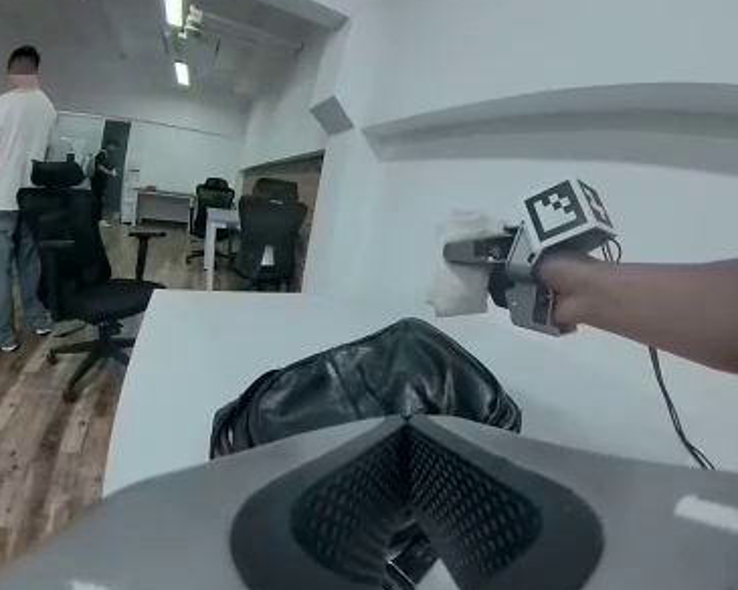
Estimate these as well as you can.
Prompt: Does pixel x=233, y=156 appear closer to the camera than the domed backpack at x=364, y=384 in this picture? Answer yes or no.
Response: no

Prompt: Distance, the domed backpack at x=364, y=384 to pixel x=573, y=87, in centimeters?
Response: It's about 86.9 cm.

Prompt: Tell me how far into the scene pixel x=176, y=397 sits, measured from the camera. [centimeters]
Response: Estimated at 40.8 cm.

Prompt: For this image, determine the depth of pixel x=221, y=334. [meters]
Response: Roughly 0.611 m.

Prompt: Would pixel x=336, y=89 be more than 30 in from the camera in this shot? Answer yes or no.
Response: yes

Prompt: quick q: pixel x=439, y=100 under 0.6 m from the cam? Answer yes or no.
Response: no

